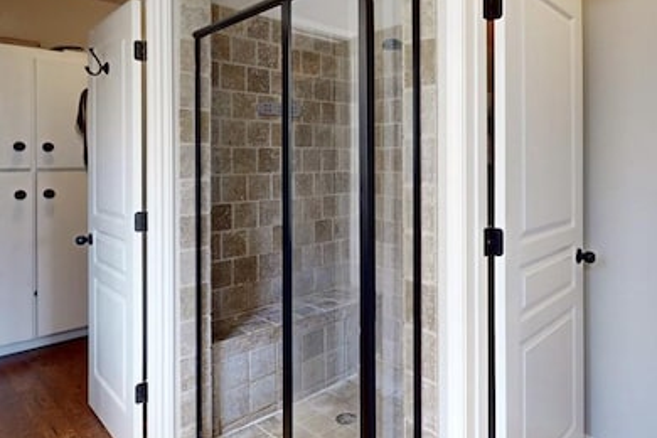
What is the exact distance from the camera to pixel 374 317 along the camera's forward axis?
1.54 meters

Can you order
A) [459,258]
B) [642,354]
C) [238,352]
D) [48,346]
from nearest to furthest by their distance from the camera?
[459,258], [642,354], [238,352], [48,346]

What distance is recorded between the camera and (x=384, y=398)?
1.61 m

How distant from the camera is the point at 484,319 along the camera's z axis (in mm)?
1480

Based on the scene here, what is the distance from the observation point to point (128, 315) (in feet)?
7.39

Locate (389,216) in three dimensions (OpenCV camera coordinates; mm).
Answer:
(202, -9, 1589)

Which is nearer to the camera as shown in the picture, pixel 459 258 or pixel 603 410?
pixel 459 258

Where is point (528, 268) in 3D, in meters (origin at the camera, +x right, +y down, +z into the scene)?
(0.66, 0.16, 1.60)

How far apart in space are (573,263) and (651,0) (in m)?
1.09

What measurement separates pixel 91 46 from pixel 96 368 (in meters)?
1.63

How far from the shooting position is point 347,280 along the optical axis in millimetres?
1640

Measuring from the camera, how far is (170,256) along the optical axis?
2151 mm

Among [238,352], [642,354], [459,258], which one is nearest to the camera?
[459,258]

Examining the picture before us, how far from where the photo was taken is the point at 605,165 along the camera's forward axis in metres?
2.06

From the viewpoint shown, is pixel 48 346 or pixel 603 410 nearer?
pixel 603 410

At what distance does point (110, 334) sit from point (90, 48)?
56.1 inches

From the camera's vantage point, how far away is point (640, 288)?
6.58 feet

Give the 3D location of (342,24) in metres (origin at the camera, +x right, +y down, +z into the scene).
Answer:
(0.05, -0.64, 1.64)

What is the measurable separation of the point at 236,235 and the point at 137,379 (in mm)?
825

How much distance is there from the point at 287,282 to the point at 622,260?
1.43 metres

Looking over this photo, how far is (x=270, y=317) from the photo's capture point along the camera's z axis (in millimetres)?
2670

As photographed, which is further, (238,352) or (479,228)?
(238,352)

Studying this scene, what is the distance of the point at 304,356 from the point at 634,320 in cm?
140
